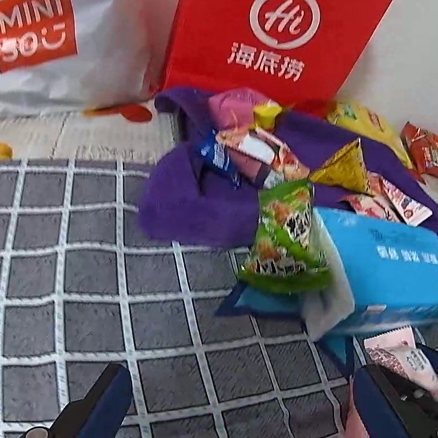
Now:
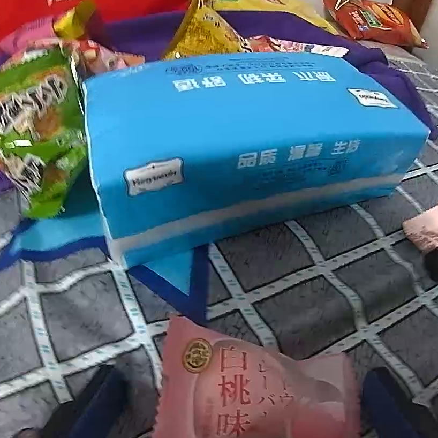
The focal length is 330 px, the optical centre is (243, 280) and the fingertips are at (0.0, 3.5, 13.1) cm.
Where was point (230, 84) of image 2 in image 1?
[399, 258]
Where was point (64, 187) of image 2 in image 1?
[299, 282]
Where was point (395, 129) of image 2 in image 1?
out of view
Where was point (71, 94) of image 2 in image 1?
[312, 217]
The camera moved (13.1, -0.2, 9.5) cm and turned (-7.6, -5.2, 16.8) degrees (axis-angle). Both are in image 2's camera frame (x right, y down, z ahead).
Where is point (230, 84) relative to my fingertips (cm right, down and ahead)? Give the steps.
In image 1: (399, 258)
Lens distortion: too large to triangulate
Estimated depth ≈ 12.1 cm
Right of the camera ≈ -0.5 cm
Down from the camera ≈ -8.3 cm
Offset = (right, down, depth) - fingertips = (-0.5, -8.3, 12.1) - (0.0, 3.5, 13.1) = (-0.5, -11.8, -1.0) cm
Between the fingers? no
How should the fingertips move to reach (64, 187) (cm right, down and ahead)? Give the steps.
In image 1: (299, 282)
Lens distortion: too large to triangulate
Estimated depth ≈ 11.9 cm
Right of the camera ≈ -7.5 cm
Down from the camera ≈ -3.9 cm
Offset = (right, down, depth) - fingertips = (-7.5, -3.9, 11.9) - (0.0, 3.5, 13.1) = (-7.5, -7.4, -1.2) cm
Between the fingers? no
